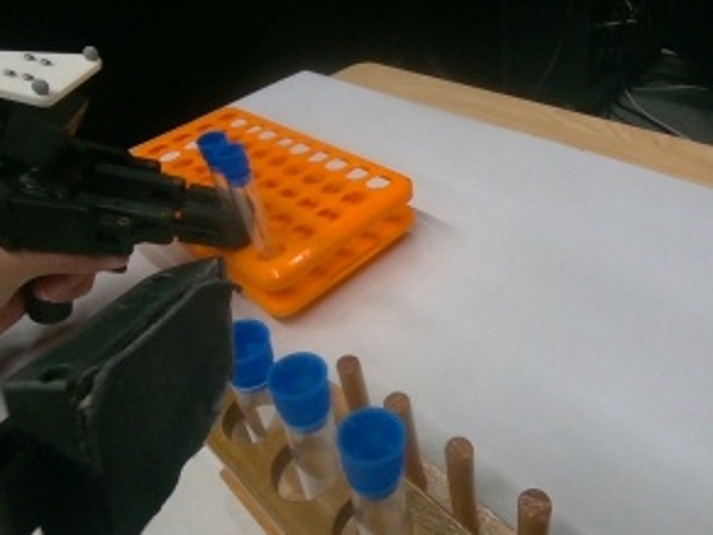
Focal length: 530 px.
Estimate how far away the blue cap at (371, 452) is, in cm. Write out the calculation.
Actual size ≈ 2.1 cm
Edge pixels: (371, 409), (371, 499)
Size in pixels = 499 - 409 = 90 px
Distance = focal length * actual size / size in pixels = 530 * 2.1 / 90 = 12.4 cm
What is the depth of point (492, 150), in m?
0.47
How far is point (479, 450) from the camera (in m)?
0.25
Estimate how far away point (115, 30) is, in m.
1.02
